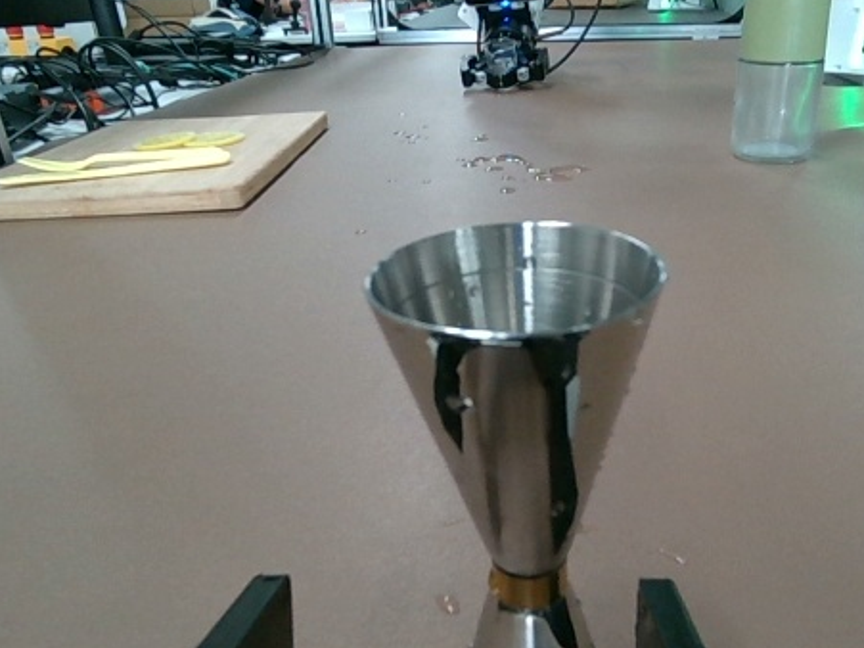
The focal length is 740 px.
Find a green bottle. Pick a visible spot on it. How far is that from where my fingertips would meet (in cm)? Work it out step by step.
Where the fingertips would meet: at (466, 602), depth ≈ 16.4 cm
Green bottle: at (790, 0), depth ≈ 59.2 cm
Forward = object depth - fingertip depth = 59.2 - 16.4 = 42.8 cm
Right of the fingertips ≈ 23.2 cm
Down from the fingertips ≈ -32.0 cm
Distance = √(forward² + right² + down²) = √(42.8² + 23.2² + (-32.0)²) = 58.3 cm
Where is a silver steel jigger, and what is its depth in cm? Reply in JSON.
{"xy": [518, 430], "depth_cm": 11.1}
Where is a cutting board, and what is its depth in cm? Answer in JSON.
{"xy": [181, 192], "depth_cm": 55.5}
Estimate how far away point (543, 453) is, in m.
0.115
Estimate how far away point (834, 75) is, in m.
1.052
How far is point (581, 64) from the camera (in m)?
1.379
